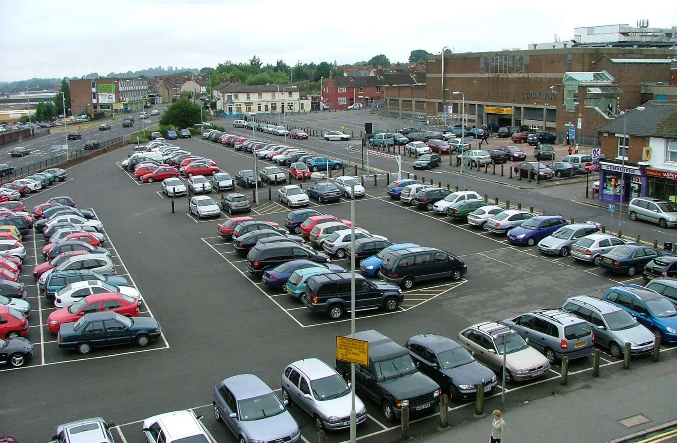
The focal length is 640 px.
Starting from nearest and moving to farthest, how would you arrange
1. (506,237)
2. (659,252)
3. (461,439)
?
(461,439) → (659,252) → (506,237)

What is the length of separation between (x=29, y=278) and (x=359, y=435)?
20161mm

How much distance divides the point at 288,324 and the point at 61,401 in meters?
8.02

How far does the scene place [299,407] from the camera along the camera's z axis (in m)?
16.7

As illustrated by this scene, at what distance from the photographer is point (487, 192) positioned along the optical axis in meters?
44.9

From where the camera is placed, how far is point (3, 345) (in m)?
19.5

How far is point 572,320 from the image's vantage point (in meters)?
19.1

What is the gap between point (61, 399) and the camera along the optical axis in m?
17.3

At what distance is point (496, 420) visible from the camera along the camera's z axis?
13.3 meters

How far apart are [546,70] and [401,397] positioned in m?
69.8

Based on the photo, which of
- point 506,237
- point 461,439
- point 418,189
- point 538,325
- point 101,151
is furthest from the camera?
point 101,151

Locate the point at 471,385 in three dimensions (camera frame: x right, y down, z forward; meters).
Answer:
(3.43, 4.24, 16.53)

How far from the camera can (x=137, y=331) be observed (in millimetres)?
20797

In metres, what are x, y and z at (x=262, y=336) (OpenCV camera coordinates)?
(-2.56, 3.88, 21.56)

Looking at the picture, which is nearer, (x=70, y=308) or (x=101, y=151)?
(x=70, y=308)

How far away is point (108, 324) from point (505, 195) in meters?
30.5

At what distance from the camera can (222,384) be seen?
15820 millimetres

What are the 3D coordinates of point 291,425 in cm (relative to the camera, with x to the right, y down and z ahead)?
(-106, 458, 1438)

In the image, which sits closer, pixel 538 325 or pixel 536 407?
pixel 536 407

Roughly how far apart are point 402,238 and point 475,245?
382 cm

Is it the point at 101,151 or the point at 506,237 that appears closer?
the point at 506,237

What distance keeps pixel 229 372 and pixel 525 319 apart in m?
9.26

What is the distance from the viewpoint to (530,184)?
47.5 meters
